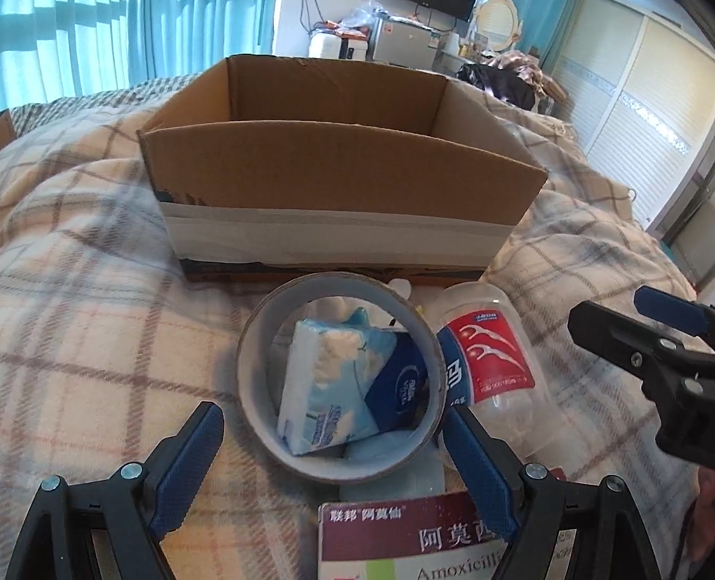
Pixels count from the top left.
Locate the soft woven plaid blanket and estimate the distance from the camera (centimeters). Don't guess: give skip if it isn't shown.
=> (62, 330), 8.7cm
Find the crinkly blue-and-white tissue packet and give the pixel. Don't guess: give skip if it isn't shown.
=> (329, 386)
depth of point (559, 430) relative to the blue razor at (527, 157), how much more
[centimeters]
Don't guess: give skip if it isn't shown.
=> skip
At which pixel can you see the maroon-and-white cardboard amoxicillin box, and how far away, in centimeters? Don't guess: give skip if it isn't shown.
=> (411, 560), 7.1cm
